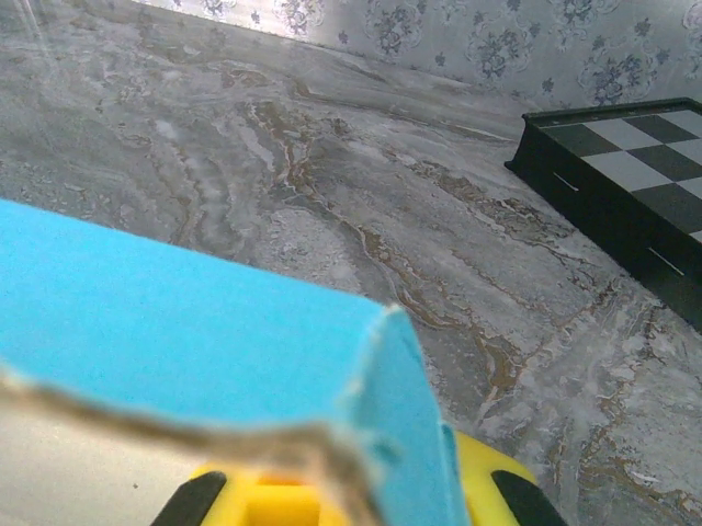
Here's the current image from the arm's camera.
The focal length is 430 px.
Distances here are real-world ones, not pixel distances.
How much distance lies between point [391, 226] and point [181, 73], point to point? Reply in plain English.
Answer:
approx 285 millimetres
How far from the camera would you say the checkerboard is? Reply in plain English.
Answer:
284 millimetres or so.
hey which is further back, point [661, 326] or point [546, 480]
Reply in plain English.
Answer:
I think point [661, 326].
